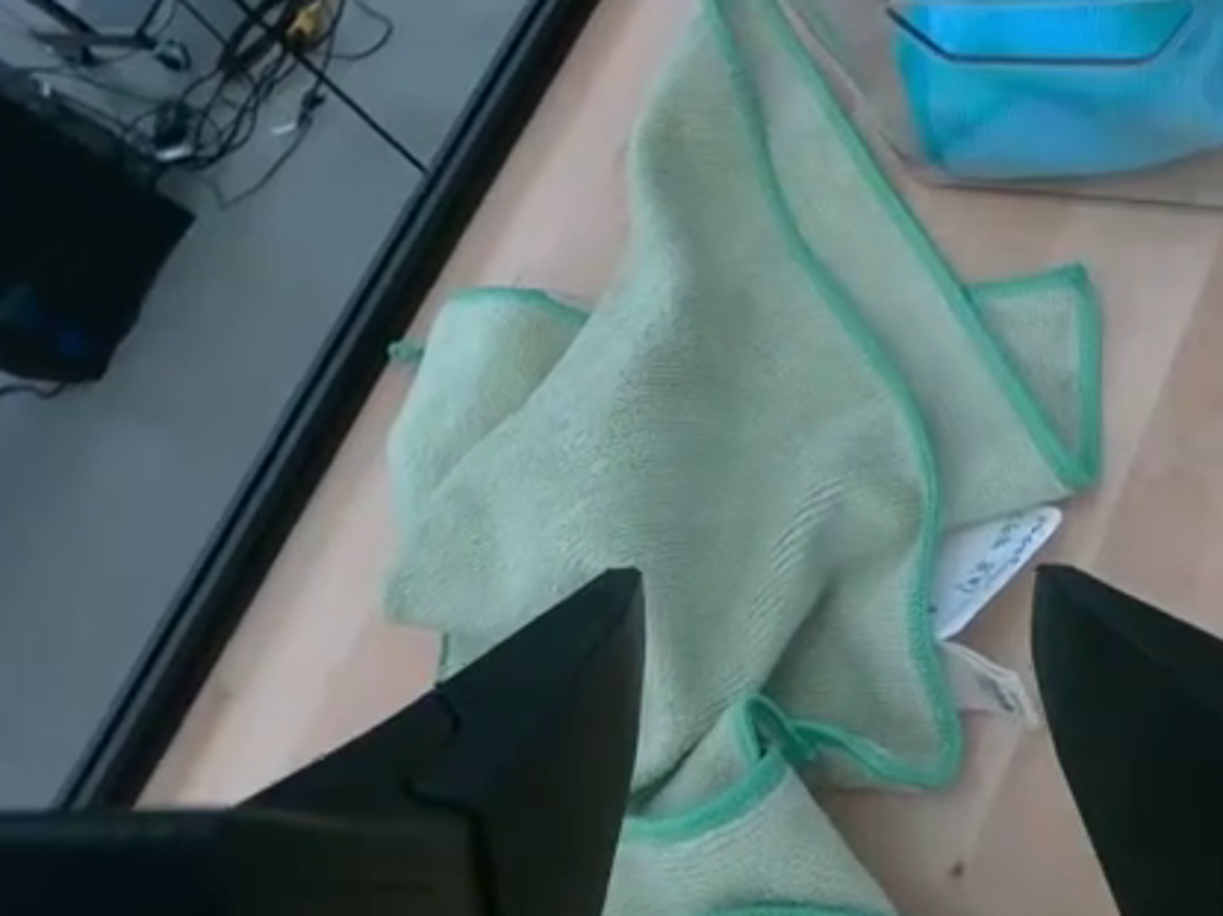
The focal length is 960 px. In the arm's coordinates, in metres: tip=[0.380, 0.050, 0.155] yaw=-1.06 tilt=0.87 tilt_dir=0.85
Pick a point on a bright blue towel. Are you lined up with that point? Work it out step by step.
Bright blue towel: pixel (1136, 30)
Where the gripper would land if lowered vertically: (1032, 778)
Gap right in the image ≈ 0.058 m
Gap up in the image ≈ 0.188 m
Image right, in the arm's axes = (cos(yaw), sin(yaw)) = (cos(-1.06), sin(-1.06)) = (0.489, -0.872)
Image up, in the arm's axes = (-sin(yaw), cos(yaw)) = (0.872, 0.489)
Move = gap right × image right + gap up × image up = 0.058 × (0.489, -0.872) + 0.188 × (0.872, 0.489) = (0.192, 0.041) m
Target = tip + move = (0.380, 0.050) + (0.192, 0.041) = (0.572, 0.091) m
Distance to move = √(0.192² + 0.041²) = 0.196 m
Lined up (within 0.02 m)? 0.196 ≥ 0.02, so no
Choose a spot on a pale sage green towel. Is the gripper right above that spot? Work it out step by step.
Pale sage green towel: pixel (750, 443)
Where the gripper would land if lowered vertically: (1032, 778)
Gap right in the image ≈ -0.068 m
Gap up in the image ≈ 0.098 m
Image right, in the arm's axes = (cos(yaw), sin(yaw)) = (cos(-1.06), sin(-1.06)) = (0.489, -0.872)
Image up, in the arm's axes = (-sin(yaw), cos(yaw)) = (0.872, 0.489)
Move = gap right × image right + gap up × image up = -0.068 × (0.489, -0.872) + 0.098 × (0.872, 0.489) = (0.052, 0.107) m
Target = tip + move = (0.380, 0.050) + (0.052, 0.107) = (0.432, 0.157) m
Distance to move = √(0.052² + 0.107²) = 0.119 m
Lined up (within 0.02 m)? 0.119 ≥ 0.02, so no
